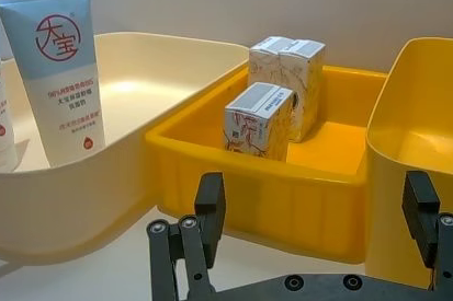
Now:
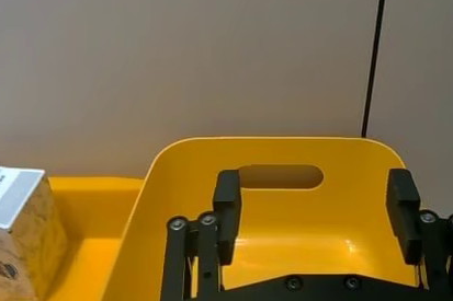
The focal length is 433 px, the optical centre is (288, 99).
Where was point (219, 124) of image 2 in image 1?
out of view
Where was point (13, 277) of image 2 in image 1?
[293, 106]
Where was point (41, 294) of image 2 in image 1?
[302, 134]
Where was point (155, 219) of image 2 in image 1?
[403, 84]
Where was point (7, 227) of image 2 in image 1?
[308, 57]
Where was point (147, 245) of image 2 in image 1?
[399, 94]
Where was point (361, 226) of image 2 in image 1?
out of view
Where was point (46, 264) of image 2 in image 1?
[309, 114]
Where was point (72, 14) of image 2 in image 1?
out of view
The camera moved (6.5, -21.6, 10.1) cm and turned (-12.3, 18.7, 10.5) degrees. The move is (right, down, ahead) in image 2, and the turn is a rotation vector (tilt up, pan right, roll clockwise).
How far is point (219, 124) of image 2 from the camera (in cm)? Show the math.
In image 1: out of view, so can't triangulate
Depth by eye ≈ 37.1 cm
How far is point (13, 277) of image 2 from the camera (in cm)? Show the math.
In image 1: (293, 106)
Lens distortion: small
Corrected for the turn = (293, 106) rotated by (12.3, -18.7, -10.5) degrees = (138, 22)
Shift in y = 22 − 277 = -255 px
Pixels from centre = 22 − 99 = -77 px
Depth = (focal length × move down − pixels from centre × move ahead) ÷ shift = (433 × (-21.6) − (-77) × 10.1) ÷ (-255) = (-9352.8 − (-777.7)) ÷ (-255) = -8575.1 ÷ (-255) = 33.6 cm
